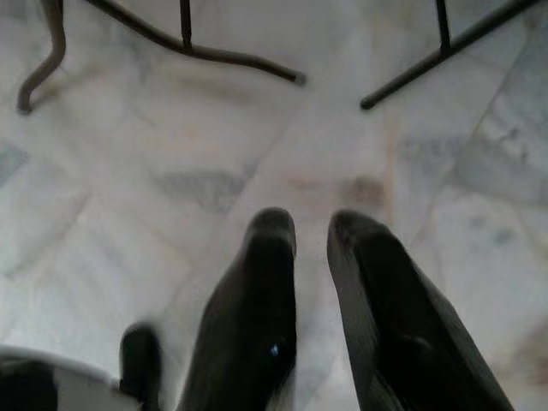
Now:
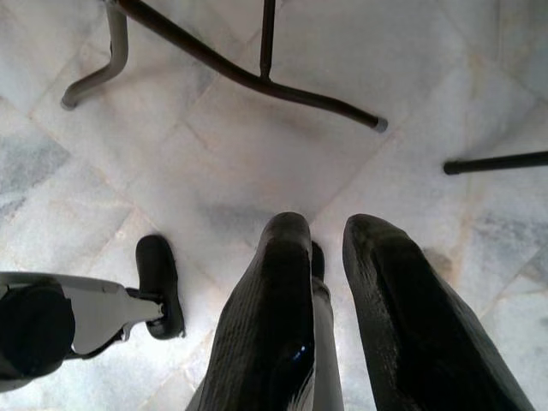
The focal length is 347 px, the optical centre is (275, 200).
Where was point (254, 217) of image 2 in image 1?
[203, 179]
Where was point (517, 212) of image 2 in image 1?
[431, 133]
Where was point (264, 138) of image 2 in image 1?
[202, 109]
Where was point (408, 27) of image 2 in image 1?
[310, 1]
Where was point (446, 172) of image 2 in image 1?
[364, 108]
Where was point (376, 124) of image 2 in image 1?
[295, 78]
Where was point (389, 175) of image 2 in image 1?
[316, 122]
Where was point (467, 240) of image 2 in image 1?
[393, 164]
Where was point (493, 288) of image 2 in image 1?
[425, 201]
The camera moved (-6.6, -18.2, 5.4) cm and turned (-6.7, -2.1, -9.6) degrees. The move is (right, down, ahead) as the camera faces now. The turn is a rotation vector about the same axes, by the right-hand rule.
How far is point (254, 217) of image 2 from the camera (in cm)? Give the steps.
Match in image 1: (203, 179)
Lens distortion: small
Without the rotation = (203, 179) rotated by (6.7, 2.1, 9.6) degrees = (223, 127)
Parallax in y = 127 - 217 = -90 px
Pixels from centre = 127 - 200 = -73 px
Depth = (focal length * move down - pixels from centre * move ahead) / parallax = (347 * (-18.2) - (-73) * 5.4) / (-90) = (-6315.4 - (-394.2)) / (-90) = -5921.2 / (-90) = 65.8 cm
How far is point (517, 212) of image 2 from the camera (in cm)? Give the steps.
Match in image 1: (431, 133)
Lens distortion: small
Without the rotation = (431, 133) rotated by (6.7, 2.1, 9.6) degrees = (464, 118)
Parallax in y = 118 - 212 = -94 px
Pixels from centre = 118 - 200 = -82 px
Depth = (focal length * move down - pixels from centre * move ahead) / parallax = (347 * (-18.2) - (-82) * 5.4) / (-94) = (-6315.4 - (-442.8)) / (-94) = -5872.6 / (-94) = 62.5 cm
